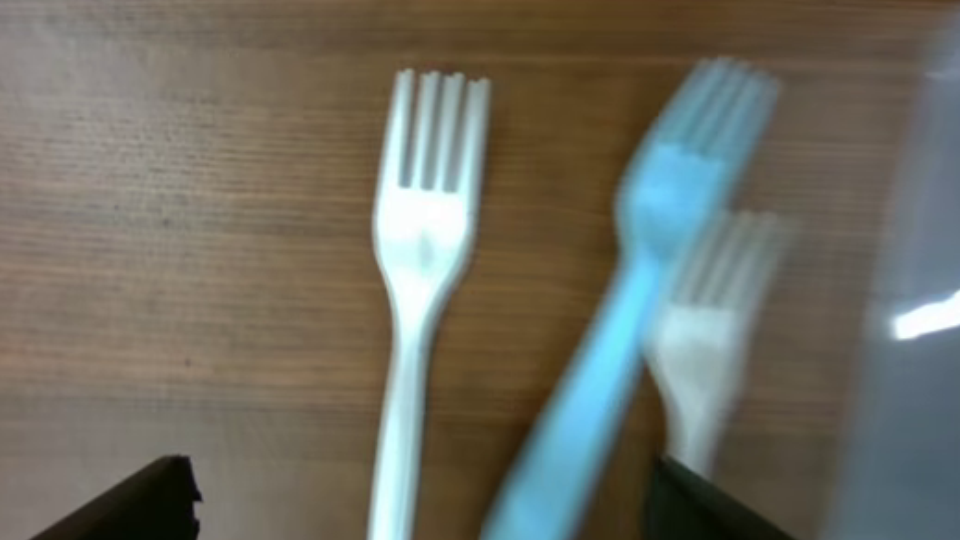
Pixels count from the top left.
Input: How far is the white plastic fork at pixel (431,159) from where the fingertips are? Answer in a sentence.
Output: Distance from the claw tips to the white plastic fork at pixel (431,159) is estimated at 9.6 cm.
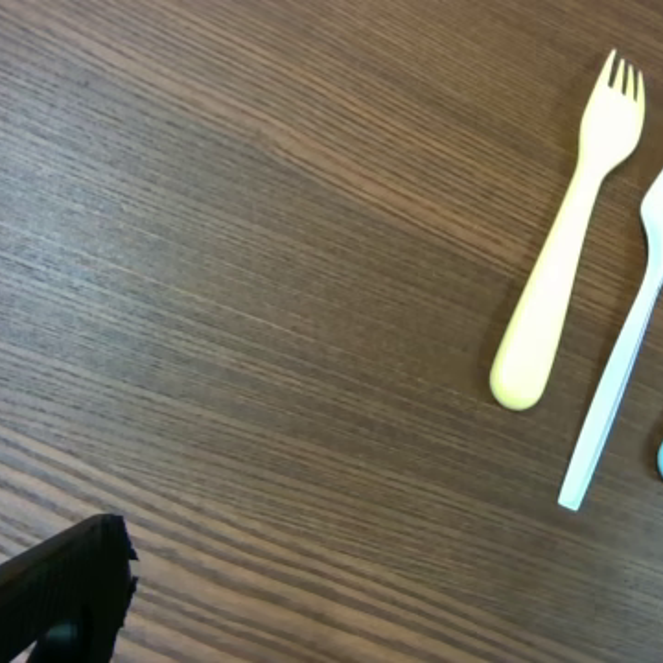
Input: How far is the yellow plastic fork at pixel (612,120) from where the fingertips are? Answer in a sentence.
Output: Distance from the claw tips to the yellow plastic fork at pixel (612,120) is estimated at 20.9 cm.
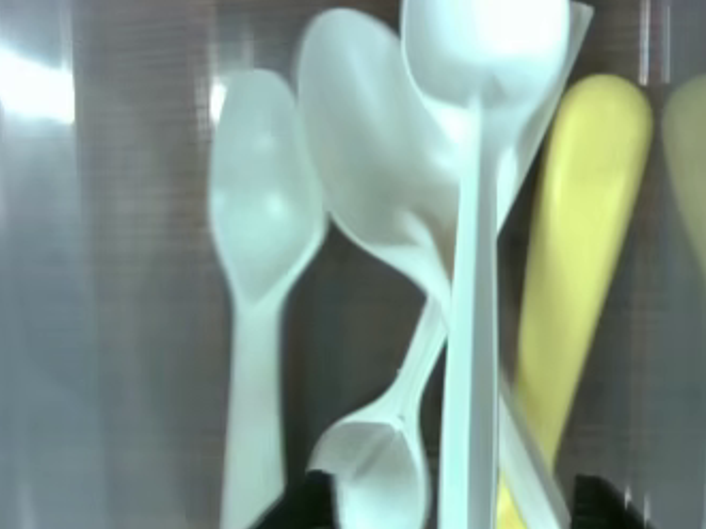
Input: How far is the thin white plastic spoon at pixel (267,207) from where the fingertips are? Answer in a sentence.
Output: Distance from the claw tips to the thin white plastic spoon at pixel (267,207) is estimated at 10.1 cm.
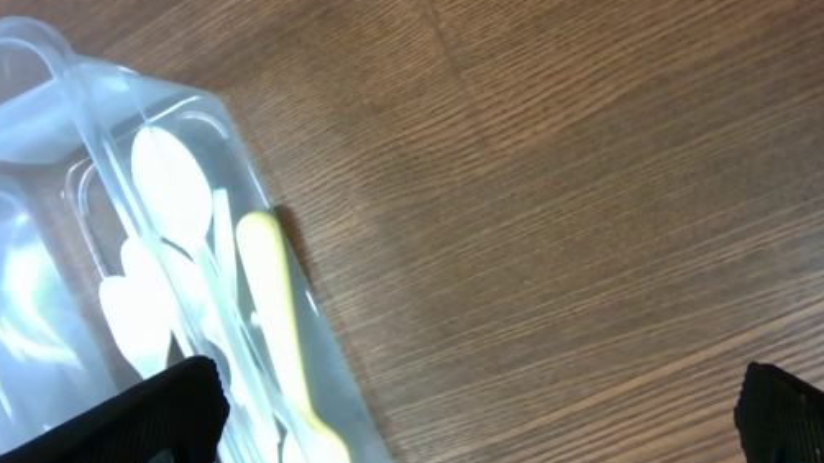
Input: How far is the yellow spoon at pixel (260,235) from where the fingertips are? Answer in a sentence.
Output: Distance from the claw tips to the yellow spoon at pixel (260,235) is estimated at 20.2 cm.
